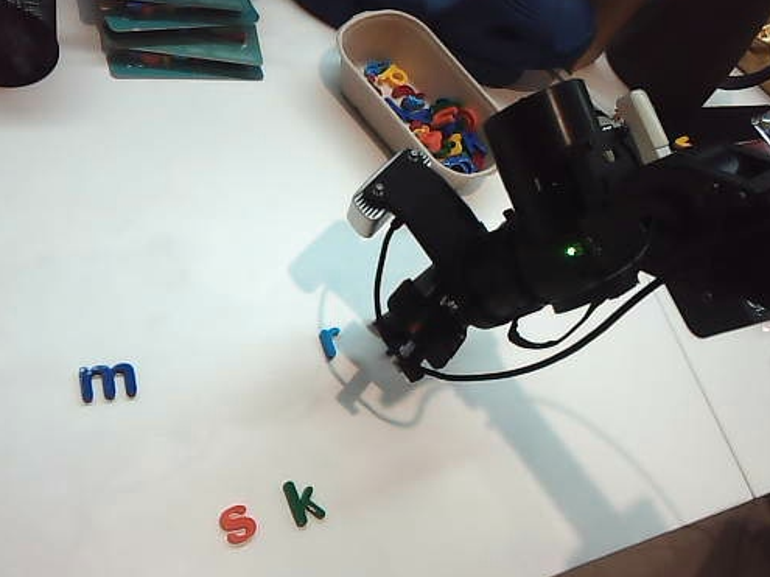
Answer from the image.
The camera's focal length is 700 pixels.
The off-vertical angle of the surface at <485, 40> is 7 deg.
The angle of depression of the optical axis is 54 deg.
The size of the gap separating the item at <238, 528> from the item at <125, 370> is 10 cm.
